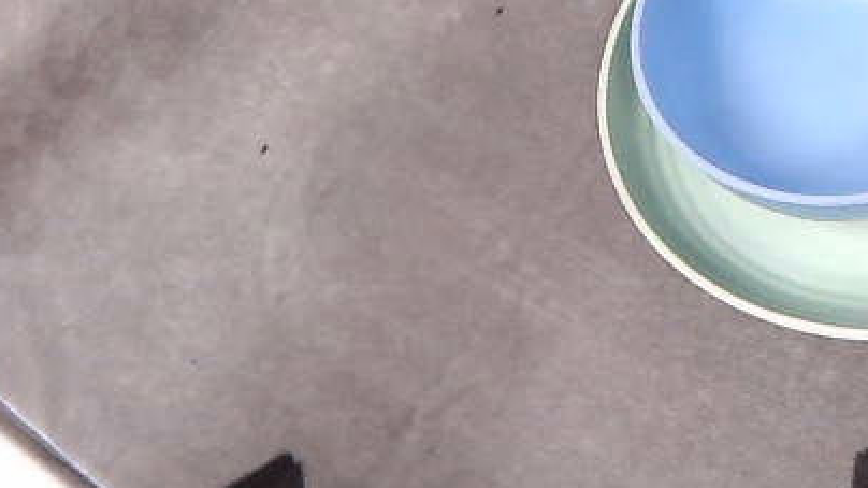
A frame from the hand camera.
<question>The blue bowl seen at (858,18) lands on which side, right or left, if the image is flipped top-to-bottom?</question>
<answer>right</answer>
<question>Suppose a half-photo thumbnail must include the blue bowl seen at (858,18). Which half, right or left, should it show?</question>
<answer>right</answer>
